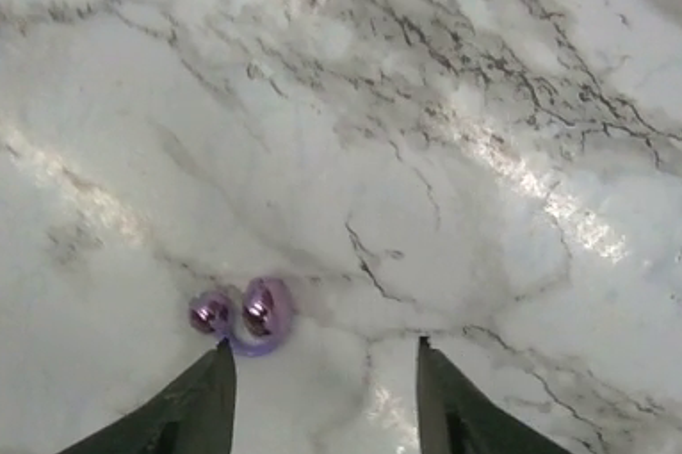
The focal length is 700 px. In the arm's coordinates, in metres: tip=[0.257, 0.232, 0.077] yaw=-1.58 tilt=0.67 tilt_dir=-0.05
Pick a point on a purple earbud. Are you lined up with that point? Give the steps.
Purple earbud: pixel (266, 307)
Going straight down, the gripper lands at: (323, 296)
Error right in the picture ≈ -0.017 m
Error up in the picture ≈ -0.001 m
Picture right, in the arm's axes = (cos(yaw), sin(yaw)) = (cos(-1.58), sin(-1.58)) = (-0.009, -1.000)
Picture up, in the arm's axes = (-sin(yaw), cos(yaw)) = (1.000, -0.009)
Move = error right × picture right + error up × picture up = -0.017 × (-0.009, -1.000) + (-0.001) × (1.000, -0.009) = (-0.001, 0.017) m
Goal = tip + move = (0.257, 0.232) + (-0.001, 0.017) = (0.256, 0.249) m
Length of the move = √((-0.001)² + 0.017²) = 0.017 m
Lined up (within 0.02 m)? 0.017 < 0.02, so yes
